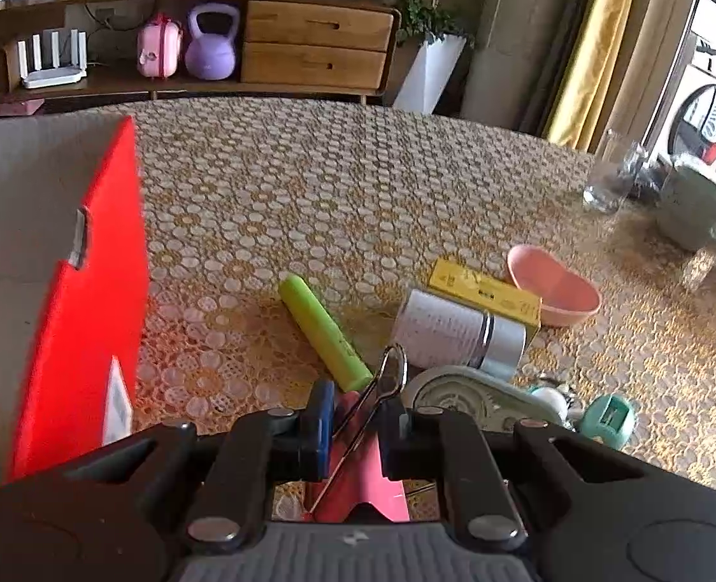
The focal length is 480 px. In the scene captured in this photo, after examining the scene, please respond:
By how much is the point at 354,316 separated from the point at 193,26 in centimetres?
148.8

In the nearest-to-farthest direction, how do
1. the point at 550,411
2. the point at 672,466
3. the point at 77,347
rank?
the point at 77,347, the point at 550,411, the point at 672,466

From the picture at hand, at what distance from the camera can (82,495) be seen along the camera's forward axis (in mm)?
61

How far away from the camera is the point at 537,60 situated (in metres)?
1.549

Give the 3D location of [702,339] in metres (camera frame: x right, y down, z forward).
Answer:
(0.298, 0.045, 0.332)

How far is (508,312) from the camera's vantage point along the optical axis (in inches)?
10.35

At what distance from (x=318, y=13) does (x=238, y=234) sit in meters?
1.366

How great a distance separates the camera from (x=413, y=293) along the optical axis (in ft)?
0.791

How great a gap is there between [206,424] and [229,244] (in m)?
0.141

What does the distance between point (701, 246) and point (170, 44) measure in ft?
5.089

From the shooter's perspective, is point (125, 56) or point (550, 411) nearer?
point (550, 411)

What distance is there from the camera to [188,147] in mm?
411

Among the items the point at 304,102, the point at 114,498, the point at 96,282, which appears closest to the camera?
the point at 114,498

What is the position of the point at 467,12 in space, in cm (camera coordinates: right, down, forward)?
(43.7, -109.5, 161.5)

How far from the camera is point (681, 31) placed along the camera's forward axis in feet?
4.003

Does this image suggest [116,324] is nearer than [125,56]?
Yes

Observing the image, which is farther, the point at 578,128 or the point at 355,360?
the point at 578,128

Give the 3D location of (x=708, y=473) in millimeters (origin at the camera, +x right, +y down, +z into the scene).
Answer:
(223, 119, 227)

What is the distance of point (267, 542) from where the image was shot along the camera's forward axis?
0.191ft

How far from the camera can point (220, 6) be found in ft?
4.335

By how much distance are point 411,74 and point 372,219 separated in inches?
57.61

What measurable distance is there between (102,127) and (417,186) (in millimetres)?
287

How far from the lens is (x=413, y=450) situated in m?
0.098
